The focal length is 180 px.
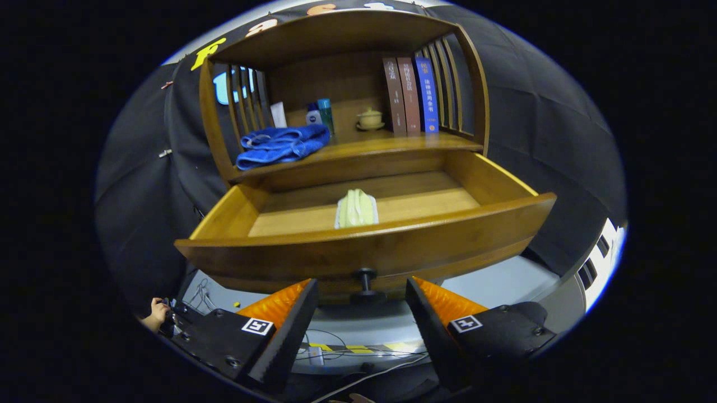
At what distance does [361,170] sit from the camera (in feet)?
1.478

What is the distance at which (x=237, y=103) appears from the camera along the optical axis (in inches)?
12.42

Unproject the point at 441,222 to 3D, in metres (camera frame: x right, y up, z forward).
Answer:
(0.059, -0.012, 0.128)

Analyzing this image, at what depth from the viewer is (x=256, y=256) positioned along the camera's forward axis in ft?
0.458

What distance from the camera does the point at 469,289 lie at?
667mm

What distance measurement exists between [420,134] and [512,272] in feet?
3.043

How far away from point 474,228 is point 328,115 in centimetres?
52.1

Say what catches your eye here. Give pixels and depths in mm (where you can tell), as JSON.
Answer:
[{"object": "small white-and-blue bottle", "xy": [313, 115], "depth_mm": 494}, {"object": "pale yellow-green folded cloth pack", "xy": [357, 209], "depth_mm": 302}, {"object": "crumpled blue towel", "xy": [282, 145], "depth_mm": 324}, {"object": "drawer knob", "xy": [366, 277]}, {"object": "lidded ceramic cup", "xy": [369, 119], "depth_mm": 478}, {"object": "countertop", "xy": [392, 146], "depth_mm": 321}]

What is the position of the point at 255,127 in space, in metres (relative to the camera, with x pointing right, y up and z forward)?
(-0.304, 0.265, 0.409)

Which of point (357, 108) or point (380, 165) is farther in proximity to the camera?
point (357, 108)

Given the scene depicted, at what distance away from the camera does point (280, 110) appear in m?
0.448

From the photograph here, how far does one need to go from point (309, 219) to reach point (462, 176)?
0.357m

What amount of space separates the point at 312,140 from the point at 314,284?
0.344 meters

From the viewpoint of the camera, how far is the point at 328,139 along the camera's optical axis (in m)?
0.436

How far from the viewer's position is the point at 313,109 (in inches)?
19.09

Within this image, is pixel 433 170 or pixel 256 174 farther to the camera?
pixel 433 170

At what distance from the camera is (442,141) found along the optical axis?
1.090 feet

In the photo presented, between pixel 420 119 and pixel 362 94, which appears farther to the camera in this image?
pixel 362 94
